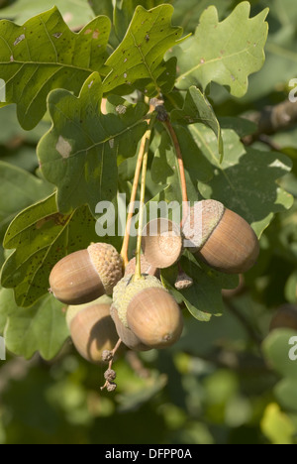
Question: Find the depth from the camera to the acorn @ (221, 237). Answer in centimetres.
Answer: 37.4 cm.

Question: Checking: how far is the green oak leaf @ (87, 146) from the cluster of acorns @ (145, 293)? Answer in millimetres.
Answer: 57 mm.

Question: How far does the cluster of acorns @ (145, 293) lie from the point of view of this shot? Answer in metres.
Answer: 0.358 m.

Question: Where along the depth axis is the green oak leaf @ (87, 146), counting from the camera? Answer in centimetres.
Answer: 37.5 cm.

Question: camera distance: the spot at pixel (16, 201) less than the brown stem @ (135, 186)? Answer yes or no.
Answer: No.

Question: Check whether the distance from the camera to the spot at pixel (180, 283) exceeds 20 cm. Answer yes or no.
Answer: Yes.

